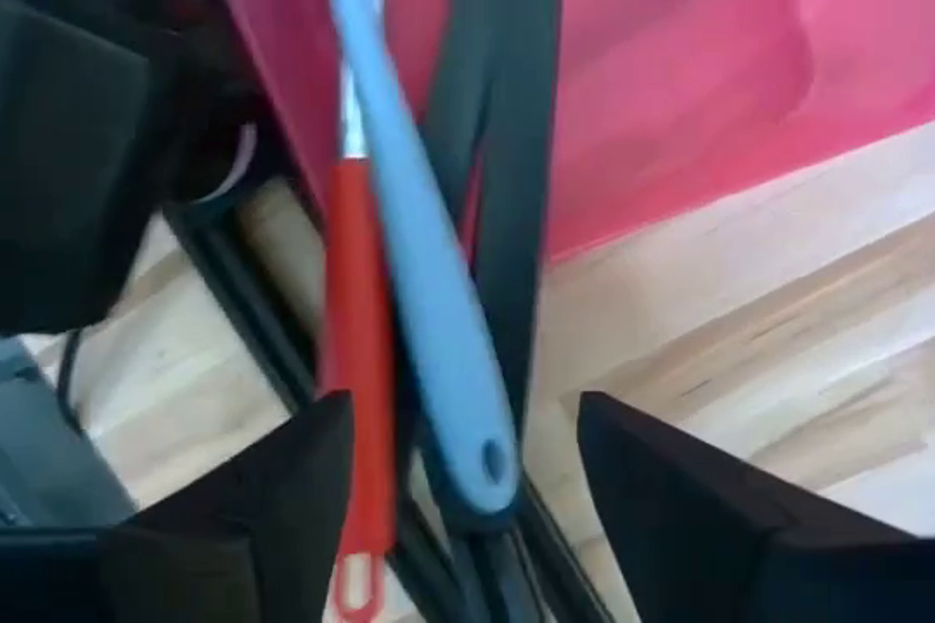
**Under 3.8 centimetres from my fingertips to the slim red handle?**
No

